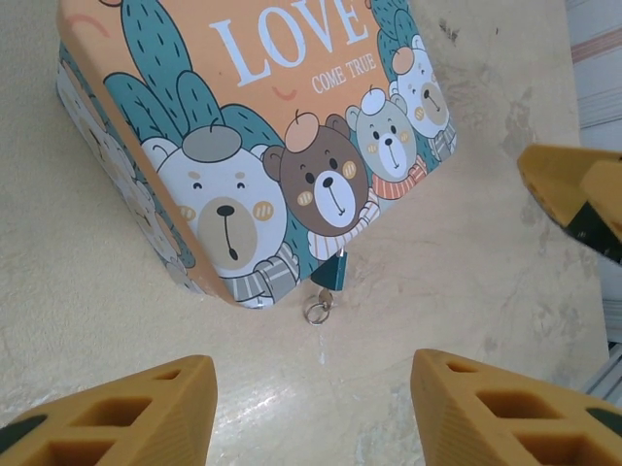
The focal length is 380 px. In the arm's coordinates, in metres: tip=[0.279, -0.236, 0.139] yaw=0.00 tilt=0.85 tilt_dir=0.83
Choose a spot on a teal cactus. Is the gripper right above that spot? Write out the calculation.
Teal cactus: pixel (156, 46)
Spot straight below the gripper: (163, 326)
Offset right in the image ≈ -0.029 m
Offset up in the image ≈ 0.101 m
Image right, in the arm's axes = (cos(yaw), sin(yaw)) = (cos(0.00), sin(0.00)) = (1.000, 0.000)
Image up, in the arm's axes = (-sin(yaw), cos(yaw)) = (0.000, 1.000)
Move = offset right · image right + offset up · image up = -0.029 · (1.000, 0.000) + 0.101 · (0.000, 1.000) = (-0.029, 0.101) m
Goal = tip + move = (0.279, -0.236) + (-0.029, 0.101) = (0.250, -0.135) m
Length of the move = √((-0.029)² + 0.101²) = 0.105 m
Lined up (within 0.02 m)? 0.105 ≥ 0.02, so no
